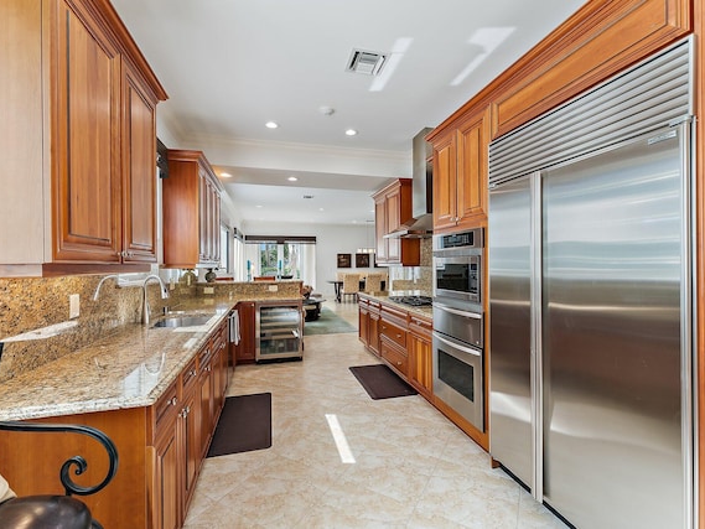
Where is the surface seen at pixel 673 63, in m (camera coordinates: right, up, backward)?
(1.15, 0.72, -1.21)

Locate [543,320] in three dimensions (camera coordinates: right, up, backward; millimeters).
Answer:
(1001, -292, -1795)

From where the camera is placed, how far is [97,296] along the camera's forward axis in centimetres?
212

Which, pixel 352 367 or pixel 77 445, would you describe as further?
pixel 352 367

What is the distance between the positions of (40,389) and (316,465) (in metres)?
1.65

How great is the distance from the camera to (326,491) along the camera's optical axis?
211cm

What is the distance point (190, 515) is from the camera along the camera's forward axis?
192 cm

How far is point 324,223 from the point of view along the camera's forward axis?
12.6m

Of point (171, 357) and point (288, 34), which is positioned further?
point (288, 34)

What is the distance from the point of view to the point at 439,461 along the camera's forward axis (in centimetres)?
239

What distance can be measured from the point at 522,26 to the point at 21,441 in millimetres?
3230

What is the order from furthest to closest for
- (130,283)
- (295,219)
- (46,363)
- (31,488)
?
(295,219) → (130,283) → (46,363) → (31,488)

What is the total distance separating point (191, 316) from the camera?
10.9 ft

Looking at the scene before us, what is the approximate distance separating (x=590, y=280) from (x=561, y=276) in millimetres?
166

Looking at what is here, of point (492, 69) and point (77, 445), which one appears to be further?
point (492, 69)

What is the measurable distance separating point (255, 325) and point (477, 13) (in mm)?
4027

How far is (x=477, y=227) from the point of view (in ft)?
8.00

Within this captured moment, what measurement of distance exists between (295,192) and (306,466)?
5773mm

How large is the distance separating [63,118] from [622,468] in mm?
2496

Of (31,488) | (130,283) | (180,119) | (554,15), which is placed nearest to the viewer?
(31,488)

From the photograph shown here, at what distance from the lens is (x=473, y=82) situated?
2904 millimetres

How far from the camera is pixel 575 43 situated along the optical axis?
1.63 m

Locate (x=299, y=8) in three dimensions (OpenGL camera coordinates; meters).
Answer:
(-0.31, 1.50, -2.06)
